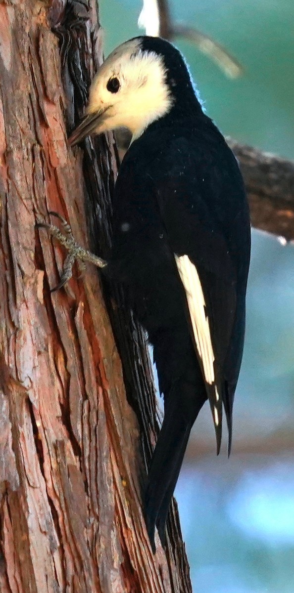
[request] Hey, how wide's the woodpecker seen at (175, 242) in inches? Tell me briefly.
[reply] Width-wise, the woodpecker seen at (175, 242) comes in at 2.4 inches.
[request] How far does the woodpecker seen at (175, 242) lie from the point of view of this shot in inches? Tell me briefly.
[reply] Relative to the camera, the woodpecker seen at (175, 242) sits at a depth of 16.1 inches.
